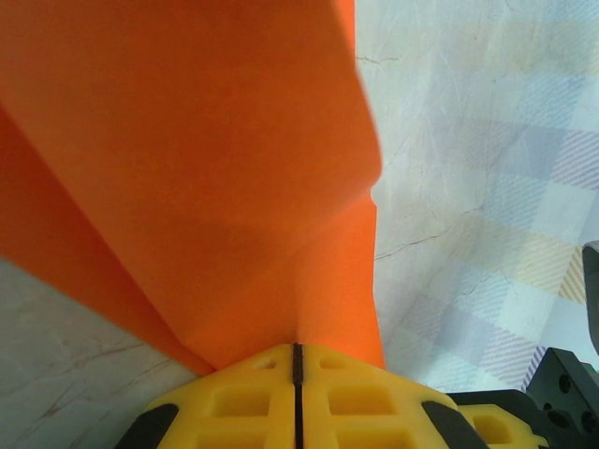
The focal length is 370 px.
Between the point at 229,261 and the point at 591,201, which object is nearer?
the point at 229,261

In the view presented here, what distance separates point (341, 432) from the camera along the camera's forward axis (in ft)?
0.189

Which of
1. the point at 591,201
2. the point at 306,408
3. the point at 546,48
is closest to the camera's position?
the point at 306,408

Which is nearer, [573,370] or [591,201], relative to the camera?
[573,370]

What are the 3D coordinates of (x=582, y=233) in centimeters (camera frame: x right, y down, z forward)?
(42.6, 1.1, 53.6)

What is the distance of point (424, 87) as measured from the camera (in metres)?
0.103

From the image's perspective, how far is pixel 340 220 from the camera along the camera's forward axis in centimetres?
8.8

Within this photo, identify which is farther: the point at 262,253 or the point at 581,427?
the point at 581,427

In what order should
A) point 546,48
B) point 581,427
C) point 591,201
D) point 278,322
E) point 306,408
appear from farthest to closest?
point 591,201 > point 546,48 > point 581,427 > point 278,322 > point 306,408

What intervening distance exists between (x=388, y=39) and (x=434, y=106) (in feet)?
0.107

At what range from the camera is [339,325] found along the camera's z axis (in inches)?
4.08

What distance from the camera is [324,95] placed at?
0.074m

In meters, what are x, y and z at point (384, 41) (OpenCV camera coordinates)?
(0.021, -0.043, 0.084)

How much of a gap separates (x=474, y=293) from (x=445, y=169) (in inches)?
4.27

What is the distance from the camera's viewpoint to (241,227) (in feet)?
0.224

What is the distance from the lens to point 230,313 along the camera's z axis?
0.074m

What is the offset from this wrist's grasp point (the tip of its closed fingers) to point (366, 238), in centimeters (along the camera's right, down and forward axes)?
(1.9, -3.2, 0.7)

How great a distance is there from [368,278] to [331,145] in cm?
4.5

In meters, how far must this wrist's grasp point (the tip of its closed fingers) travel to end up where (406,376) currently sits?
0.093

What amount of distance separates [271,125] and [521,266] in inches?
11.16

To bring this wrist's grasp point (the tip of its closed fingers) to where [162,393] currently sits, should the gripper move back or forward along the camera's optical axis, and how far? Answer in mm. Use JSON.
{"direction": "back", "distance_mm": 24}

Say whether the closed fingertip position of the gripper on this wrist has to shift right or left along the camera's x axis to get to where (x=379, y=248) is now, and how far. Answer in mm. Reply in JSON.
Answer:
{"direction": "right", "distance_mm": 25}

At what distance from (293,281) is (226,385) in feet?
0.086

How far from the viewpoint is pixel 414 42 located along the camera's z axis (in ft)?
0.304

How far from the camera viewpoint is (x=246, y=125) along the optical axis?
0.206 feet

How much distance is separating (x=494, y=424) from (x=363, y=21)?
0.130 m

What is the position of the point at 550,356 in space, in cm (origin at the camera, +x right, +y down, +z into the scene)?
(10.2, 5.2, 14.4)
